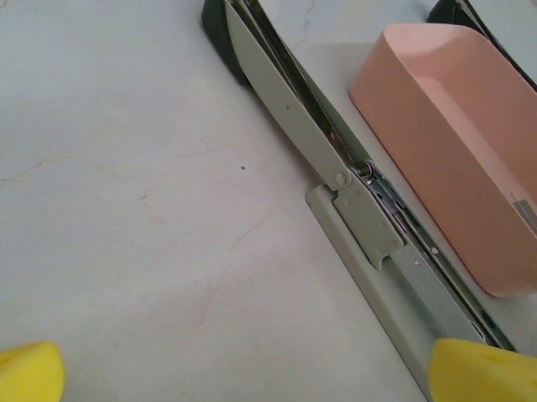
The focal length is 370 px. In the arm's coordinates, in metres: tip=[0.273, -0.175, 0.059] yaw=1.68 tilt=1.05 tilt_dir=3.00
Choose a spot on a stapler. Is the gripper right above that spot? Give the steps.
Stapler: pixel (421, 301)
Spot straight below the gripper: (197, 382)
Offset right in the picture ≈ 0.099 m
Offset up in the picture ≈ 0.036 m
Picture right, in the arm's axes = (cos(yaw), sin(yaw)) = (cos(1.68), sin(1.68)) = (-0.109, 0.994)
Picture up, in the arm's axes = (-sin(yaw), cos(yaw)) = (-0.994, -0.109)
Move = offset right × picture right + offset up × picture up = 0.099 × (-0.109, 0.994) + 0.036 × (-0.994, -0.109) = (-0.047, 0.094) m
New position = tip + move = (0.273, -0.175) + (-0.047, 0.094) = (0.226, -0.081) m
Length of the move = √((-0.047)² + 0.094²) = 0.105 m
Lined up (within 0.02 m)? 0.105 ≥ 0.02, so no
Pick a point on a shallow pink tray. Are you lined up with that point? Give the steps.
Shallow pink tray: pixel (482, 186)
Spot straight below the gripper: (197, 382)
Offset right in the picture ≈ 0.135 m
Offset up in the picture ≈ 0.095 m
Picture right, in the arm's axes = (cos(yaw), sin(yaw)) = (cos(1.68), sin(1.68)) = (-0.109, 0.994)
Picture up, in the arm's axes = (-sin(yaw), cos(yaw)) = (-0.994, -0.109)
Move = offset right × picture right + offset up × picture up = 0.135 × (-0.109, 0.994) + 0.095 × (-0.994, -0.109) = (-0.109, 0.124) m
New position = tip + move = (0.273, -0.175) + (-0.109, 0.124) = (0.164, -0.051) m
Length of the move = √((-0.109)² + 0.124²) = 0.165 m
Lined up (within 0.02 m)? 0.165 ≥ 0.02, so no
